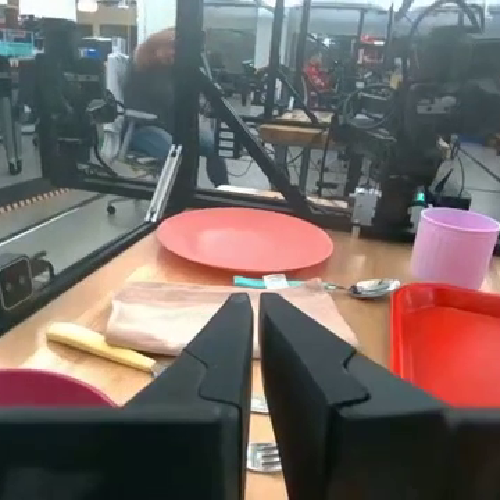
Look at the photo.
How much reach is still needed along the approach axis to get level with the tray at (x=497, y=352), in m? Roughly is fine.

0.27 metres ahead.

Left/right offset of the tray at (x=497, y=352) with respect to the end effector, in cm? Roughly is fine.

Approximately 26 centimetres right.

